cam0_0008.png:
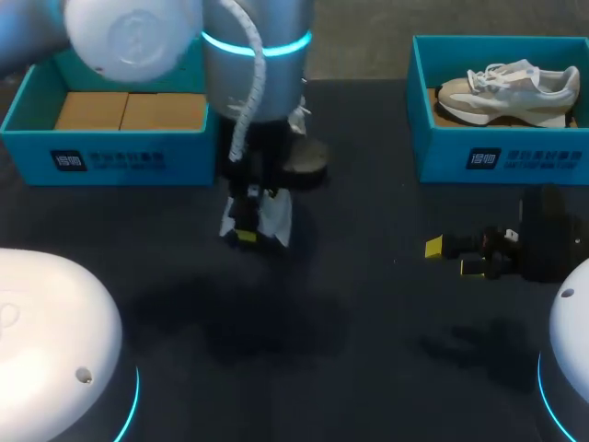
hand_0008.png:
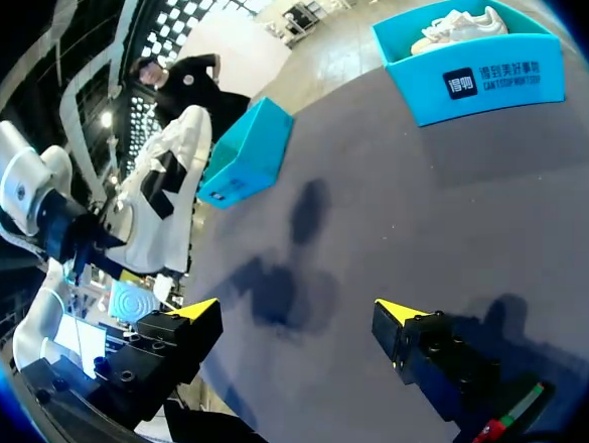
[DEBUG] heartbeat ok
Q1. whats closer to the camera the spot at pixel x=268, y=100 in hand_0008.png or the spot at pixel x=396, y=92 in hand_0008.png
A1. The spot at pixel x=396, y=92 in hand_0008.png.

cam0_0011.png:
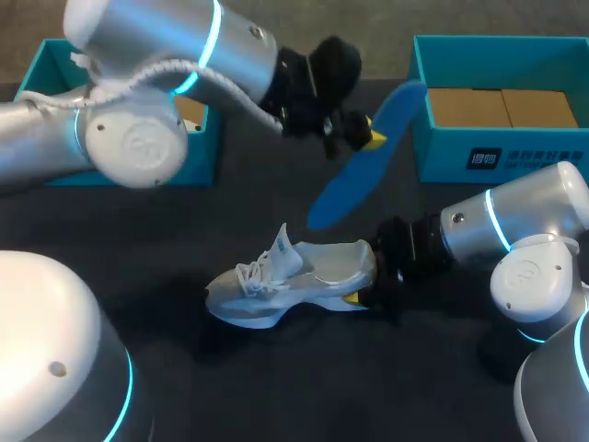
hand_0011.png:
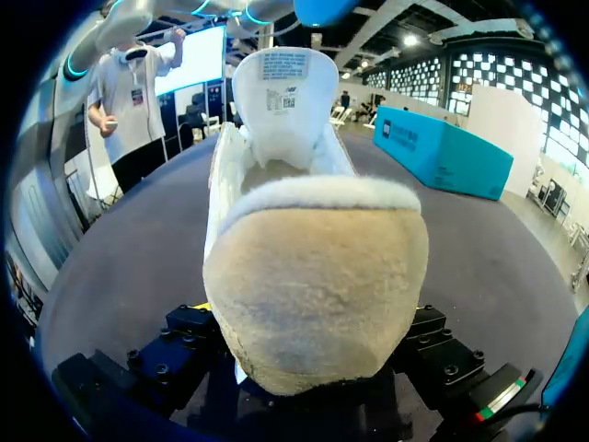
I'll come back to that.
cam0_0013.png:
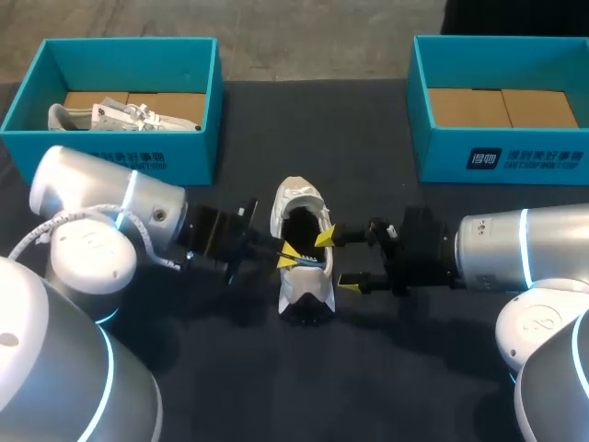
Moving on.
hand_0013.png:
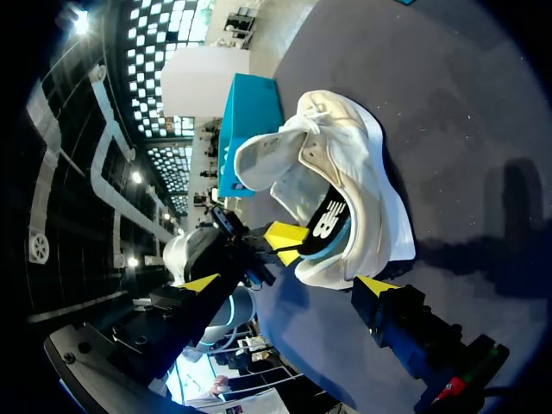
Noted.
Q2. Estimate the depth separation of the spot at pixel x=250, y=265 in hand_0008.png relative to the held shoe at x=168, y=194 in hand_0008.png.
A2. Approx. 28.9 cm.

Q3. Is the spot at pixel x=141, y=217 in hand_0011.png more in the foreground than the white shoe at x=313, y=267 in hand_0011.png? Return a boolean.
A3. False

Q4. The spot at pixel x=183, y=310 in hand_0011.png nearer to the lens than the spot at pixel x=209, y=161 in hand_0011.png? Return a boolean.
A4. True

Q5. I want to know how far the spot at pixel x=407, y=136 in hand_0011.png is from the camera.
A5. Approx. 38.5 cm.

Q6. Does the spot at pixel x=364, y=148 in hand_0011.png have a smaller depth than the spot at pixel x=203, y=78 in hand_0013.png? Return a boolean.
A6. True

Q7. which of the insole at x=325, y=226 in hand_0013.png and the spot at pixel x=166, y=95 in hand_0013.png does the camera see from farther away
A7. The spot at pixel x=166, y=95 in hand_0013.png.

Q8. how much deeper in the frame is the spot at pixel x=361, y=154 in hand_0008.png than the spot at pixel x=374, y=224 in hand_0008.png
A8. Approx. 8.0 cm.

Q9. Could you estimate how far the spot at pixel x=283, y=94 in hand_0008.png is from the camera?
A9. Approx. 368.3 cm.

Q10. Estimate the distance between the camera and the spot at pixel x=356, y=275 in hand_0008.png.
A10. Approx. 31.3 cm.

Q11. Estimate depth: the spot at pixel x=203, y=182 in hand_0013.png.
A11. Approx. 704.5 cm.

